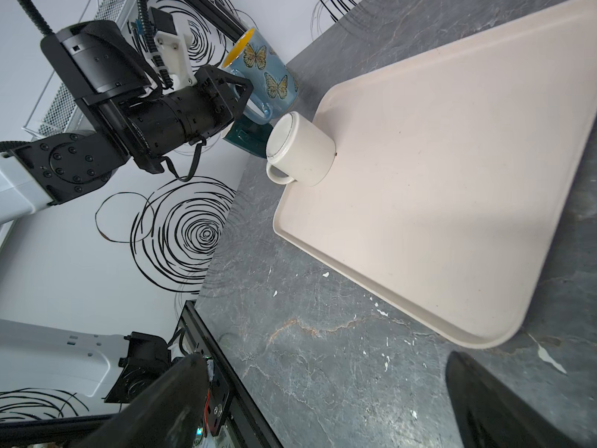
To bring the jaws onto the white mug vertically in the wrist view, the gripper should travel 1.5 cm up.
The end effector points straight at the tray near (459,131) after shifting 13.6 cm to the right and 5.2 cm up.
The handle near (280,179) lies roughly 37.4 cm from the fingertips.
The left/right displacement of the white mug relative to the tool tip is 3.2 cm to the left.
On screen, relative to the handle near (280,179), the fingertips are lower.
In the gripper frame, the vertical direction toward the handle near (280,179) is down.
